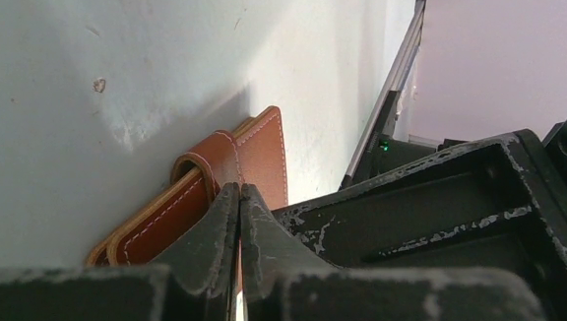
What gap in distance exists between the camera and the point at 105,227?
0.122 metres

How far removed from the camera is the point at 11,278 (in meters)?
0.032

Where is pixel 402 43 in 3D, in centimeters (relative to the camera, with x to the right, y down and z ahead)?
(15.4, -15.4, 56.5)

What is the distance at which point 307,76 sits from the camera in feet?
0.833

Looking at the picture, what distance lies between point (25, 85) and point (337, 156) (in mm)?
297

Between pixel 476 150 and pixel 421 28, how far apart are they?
1.951ft

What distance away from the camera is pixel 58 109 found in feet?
0.318

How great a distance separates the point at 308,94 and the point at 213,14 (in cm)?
12.3

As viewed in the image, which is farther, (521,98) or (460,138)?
(460,138)

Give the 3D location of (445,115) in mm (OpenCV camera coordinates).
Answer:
(290, -82, 790)

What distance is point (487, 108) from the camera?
744 mm

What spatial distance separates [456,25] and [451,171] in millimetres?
601

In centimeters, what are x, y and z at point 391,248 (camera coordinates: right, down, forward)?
(3.3, 2.7, 13.6)

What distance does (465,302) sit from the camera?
33 millimetres

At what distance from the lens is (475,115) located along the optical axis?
0.763 metres

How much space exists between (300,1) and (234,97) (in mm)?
77

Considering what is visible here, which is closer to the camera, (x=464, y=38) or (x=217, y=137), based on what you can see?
(x=217, y=137)

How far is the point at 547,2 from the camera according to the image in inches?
23.45

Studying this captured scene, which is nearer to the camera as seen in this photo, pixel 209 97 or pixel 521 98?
pixel 209 97

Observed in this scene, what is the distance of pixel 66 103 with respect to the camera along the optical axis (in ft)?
0.323

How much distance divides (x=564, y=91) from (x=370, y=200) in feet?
2.187

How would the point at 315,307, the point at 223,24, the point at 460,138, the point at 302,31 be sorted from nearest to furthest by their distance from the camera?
the point at 315,307
the point at 223,24
the point at 302,31
the point at 460,138

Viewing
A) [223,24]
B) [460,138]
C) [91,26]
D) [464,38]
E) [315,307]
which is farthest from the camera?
[460,138]
